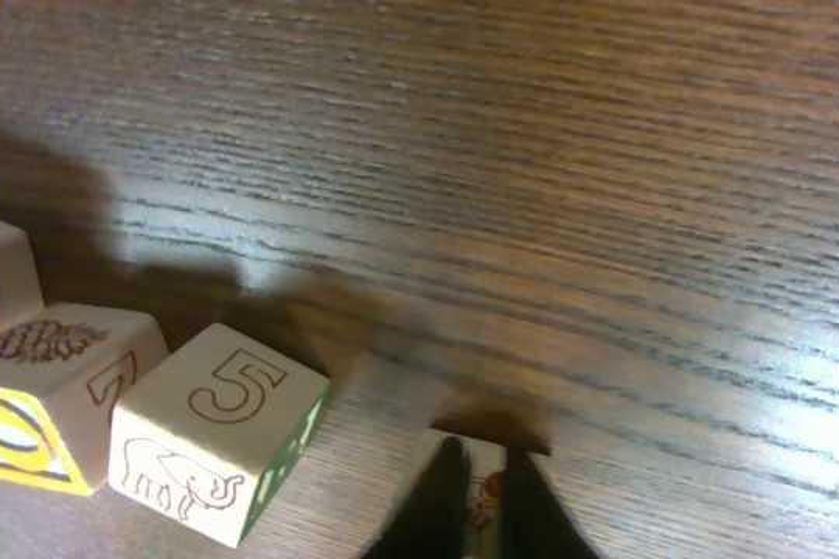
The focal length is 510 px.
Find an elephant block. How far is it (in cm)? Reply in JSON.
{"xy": [216, 418], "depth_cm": 10.0}
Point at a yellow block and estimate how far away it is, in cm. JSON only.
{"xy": [30, 460], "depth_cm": 10.9}
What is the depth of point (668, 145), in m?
0.08
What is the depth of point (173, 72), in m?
0.09
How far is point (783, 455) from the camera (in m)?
0.10
